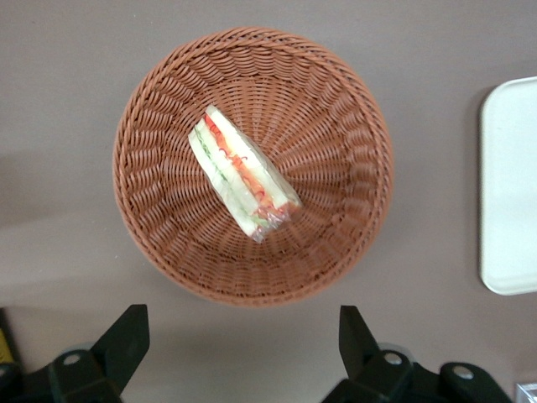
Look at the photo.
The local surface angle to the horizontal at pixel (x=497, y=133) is 2 deg.
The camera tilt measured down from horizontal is 77 deg.
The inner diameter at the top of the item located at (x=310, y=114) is 273 millimetres.
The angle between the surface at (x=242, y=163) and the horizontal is 43 deg.
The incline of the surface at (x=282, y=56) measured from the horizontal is 69 deg.
